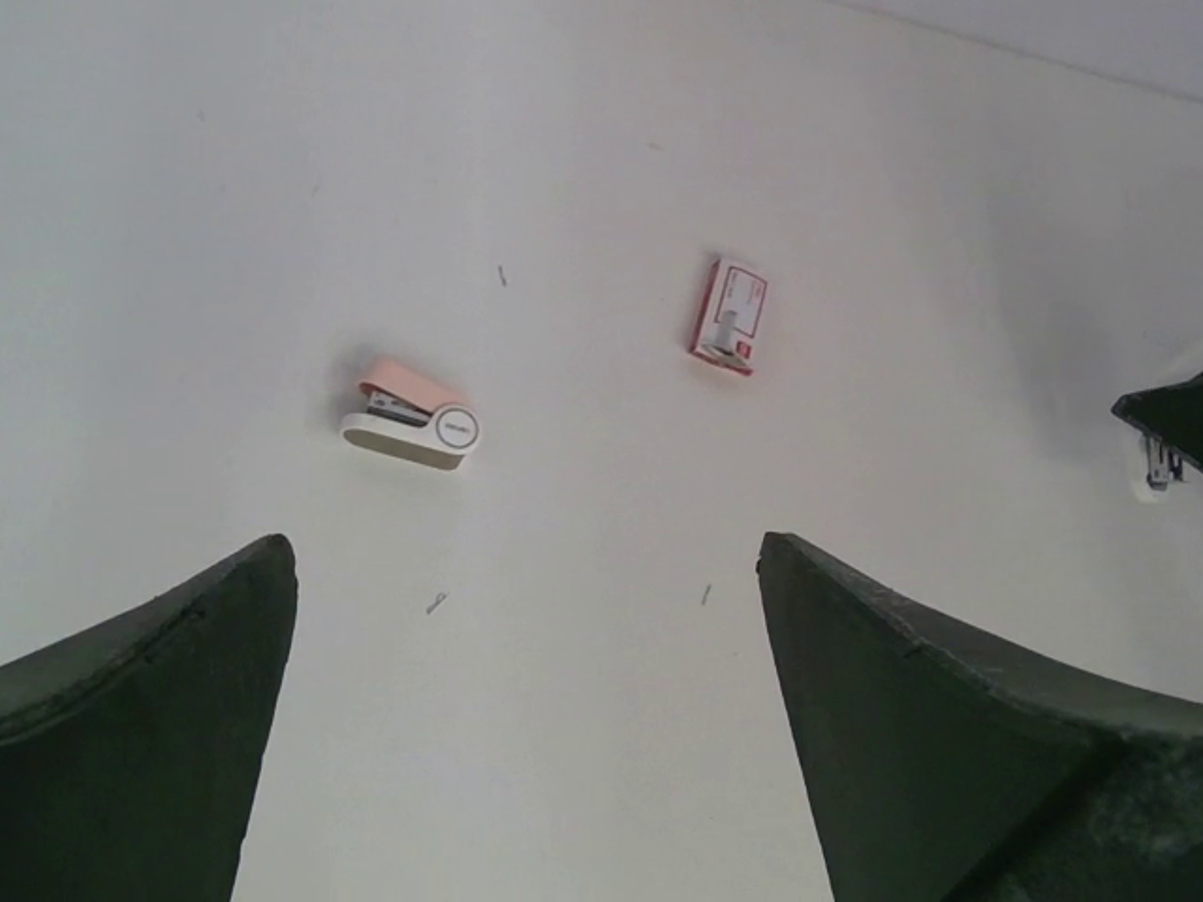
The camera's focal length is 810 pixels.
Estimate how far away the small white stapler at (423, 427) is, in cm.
39.4
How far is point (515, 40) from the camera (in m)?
0.517
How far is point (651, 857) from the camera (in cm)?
38.3
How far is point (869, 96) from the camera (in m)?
0.604
